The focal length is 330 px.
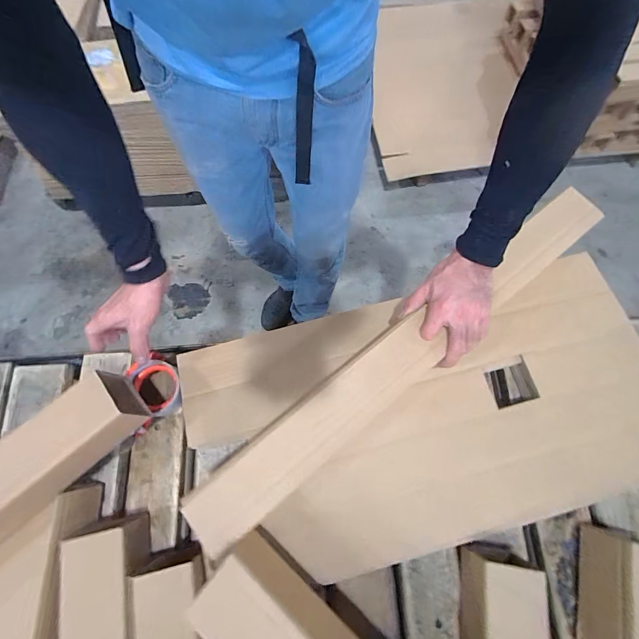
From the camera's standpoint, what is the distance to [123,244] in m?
0.393

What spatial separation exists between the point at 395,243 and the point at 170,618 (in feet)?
3.912

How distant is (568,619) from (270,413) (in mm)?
478

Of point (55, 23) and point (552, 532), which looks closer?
point (55, 23)

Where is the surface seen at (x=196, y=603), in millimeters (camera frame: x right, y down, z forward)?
(-124, 288, 341)

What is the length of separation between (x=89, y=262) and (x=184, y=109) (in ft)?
3.233

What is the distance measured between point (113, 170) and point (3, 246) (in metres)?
1.316

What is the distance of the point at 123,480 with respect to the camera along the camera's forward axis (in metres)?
0.518

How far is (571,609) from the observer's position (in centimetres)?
43.5

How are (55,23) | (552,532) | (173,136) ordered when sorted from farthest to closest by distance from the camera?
(173,136) → (552,532) → (55,23)

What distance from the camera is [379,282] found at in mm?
1223

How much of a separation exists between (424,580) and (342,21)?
0.731 metres

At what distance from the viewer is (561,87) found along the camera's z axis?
31.5 cm

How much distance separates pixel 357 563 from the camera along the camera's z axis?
1.438ft

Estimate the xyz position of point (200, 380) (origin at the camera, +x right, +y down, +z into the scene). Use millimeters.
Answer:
(-180, 92, 507)

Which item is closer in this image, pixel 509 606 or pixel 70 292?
pixel 509 606

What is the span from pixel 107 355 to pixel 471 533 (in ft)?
2.054

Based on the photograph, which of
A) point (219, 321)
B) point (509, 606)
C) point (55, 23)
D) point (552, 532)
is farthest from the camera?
point (219, 321)

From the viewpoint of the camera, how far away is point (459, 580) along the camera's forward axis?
17.97 inches

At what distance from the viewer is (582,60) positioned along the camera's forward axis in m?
0.297

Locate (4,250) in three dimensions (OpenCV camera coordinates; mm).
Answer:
(-1174, -258, 1251)

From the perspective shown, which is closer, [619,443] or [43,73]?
[43,73]

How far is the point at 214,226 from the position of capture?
49.90 inches
